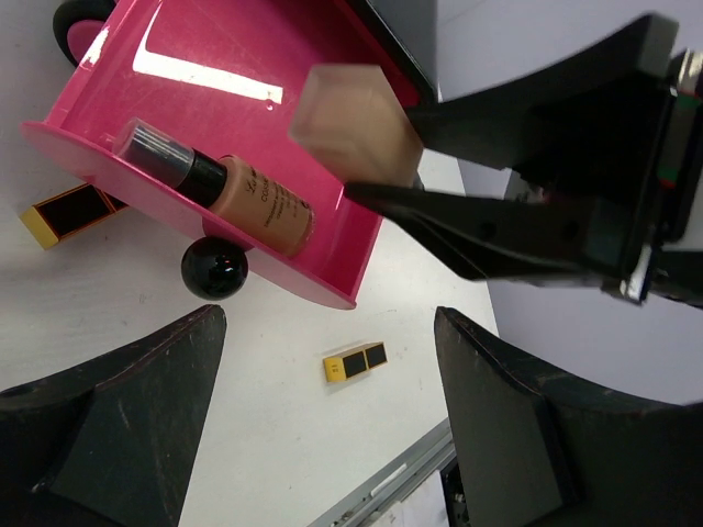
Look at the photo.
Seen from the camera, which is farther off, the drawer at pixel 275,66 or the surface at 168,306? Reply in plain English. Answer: Comparing the drawer at pixel 275,66 with the surface at 168,306, the object at greater depth is the surface at 168,306.
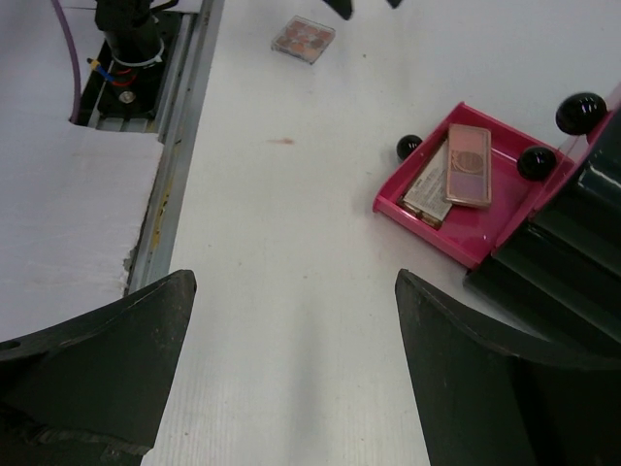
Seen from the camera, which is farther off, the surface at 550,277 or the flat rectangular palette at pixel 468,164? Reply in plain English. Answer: Comparing the surface at 550,277 with the flat rectangular palette at pixel 468,164, the object at greater depth is the flat rectangular palette at pixel 468,164.
